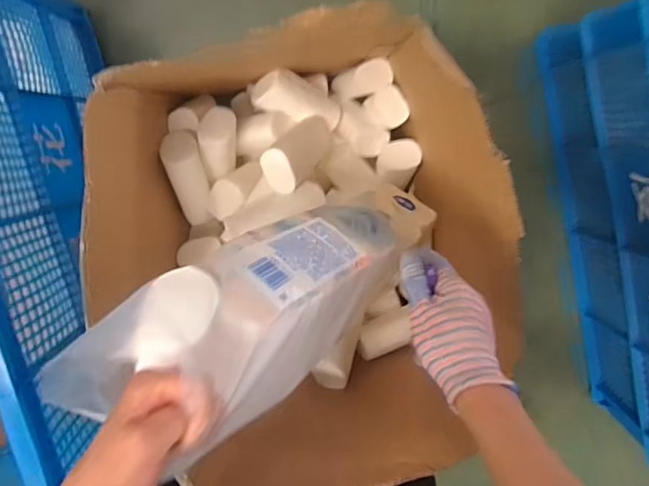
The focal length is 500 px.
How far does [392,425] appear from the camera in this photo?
2.094 ft

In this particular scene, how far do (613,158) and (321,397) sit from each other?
589 mm

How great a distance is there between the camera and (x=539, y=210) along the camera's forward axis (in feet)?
3.354

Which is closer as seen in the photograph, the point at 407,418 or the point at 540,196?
the point at 407,418

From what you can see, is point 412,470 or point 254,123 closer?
point 412,470

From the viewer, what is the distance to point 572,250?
3.285 feet

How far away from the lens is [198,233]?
78.8cm

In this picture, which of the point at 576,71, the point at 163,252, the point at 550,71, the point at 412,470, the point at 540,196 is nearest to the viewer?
the point at 412,470

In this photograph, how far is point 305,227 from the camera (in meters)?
0.520

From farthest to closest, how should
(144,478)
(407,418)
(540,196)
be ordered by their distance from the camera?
(540,196), (407,418), (144,478)

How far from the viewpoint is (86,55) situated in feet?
2.810

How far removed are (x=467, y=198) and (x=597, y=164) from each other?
354 millimetres

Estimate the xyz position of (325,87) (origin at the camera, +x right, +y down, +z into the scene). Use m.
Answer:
(0.001, -0.269, 0.824)

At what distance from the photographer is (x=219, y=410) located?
0.346 m

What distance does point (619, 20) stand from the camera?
0.710m

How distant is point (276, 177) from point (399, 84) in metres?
0.248

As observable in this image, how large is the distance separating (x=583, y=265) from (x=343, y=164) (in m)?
0.531

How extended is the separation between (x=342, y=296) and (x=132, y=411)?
22.7 cm

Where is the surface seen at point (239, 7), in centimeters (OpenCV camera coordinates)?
(-17.1, -47.5, 94.4)

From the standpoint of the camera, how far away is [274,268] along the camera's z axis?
0.438 metres

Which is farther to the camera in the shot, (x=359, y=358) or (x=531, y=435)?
(x=359, y=358)

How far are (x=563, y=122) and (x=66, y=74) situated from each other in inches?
34.43

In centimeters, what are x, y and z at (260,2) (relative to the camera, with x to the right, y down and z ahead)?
(-12.9, -48.6, 94.4)
